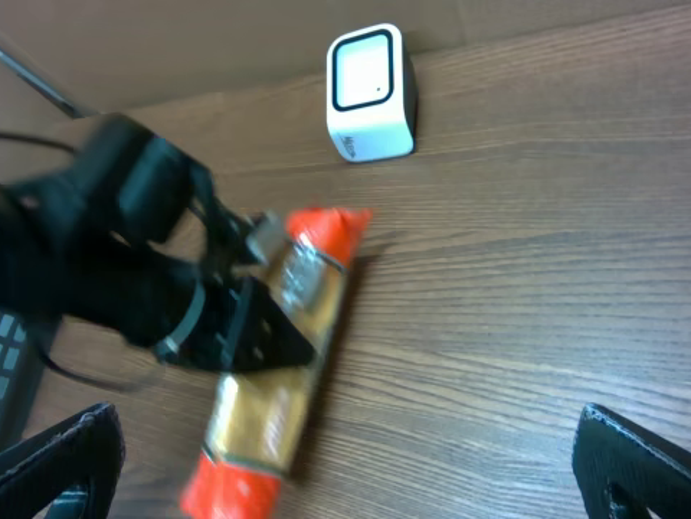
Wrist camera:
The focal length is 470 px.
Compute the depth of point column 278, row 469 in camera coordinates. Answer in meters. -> 0.362
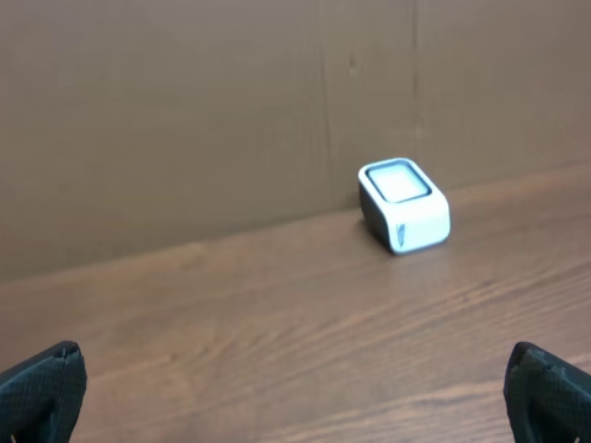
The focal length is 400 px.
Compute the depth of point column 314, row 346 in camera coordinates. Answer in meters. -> 0.410
